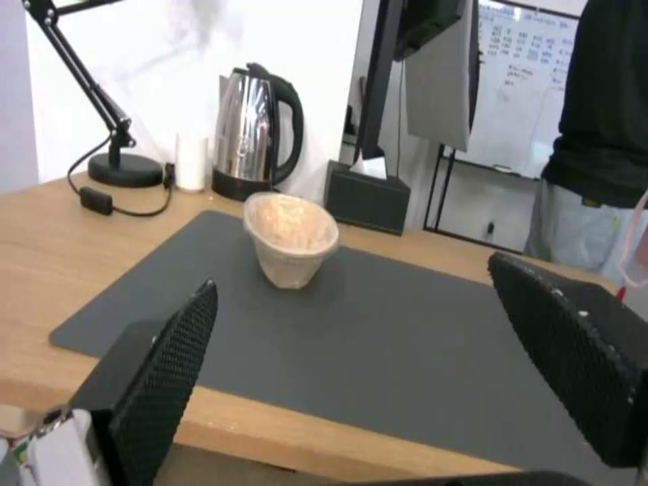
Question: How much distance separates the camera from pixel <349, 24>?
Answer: 802 millimeters

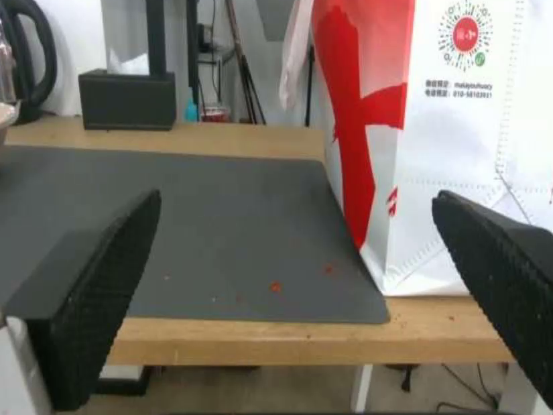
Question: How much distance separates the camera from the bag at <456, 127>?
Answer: 288 millimeters

